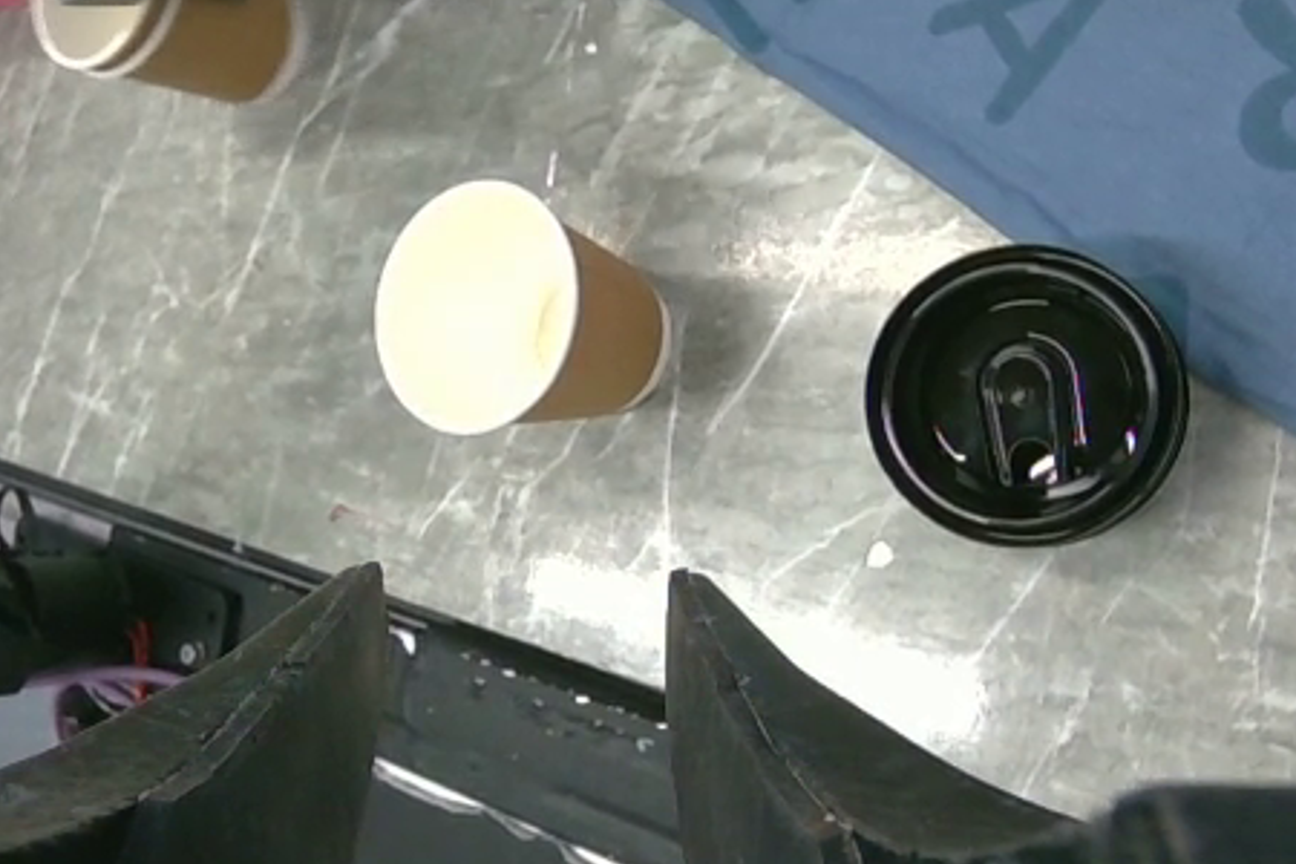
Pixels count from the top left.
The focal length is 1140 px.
the loose black lid at (1026, 393) range from camera ... 35 cm
the loose black lid at (1026, 393) width (real) ... 9 cm
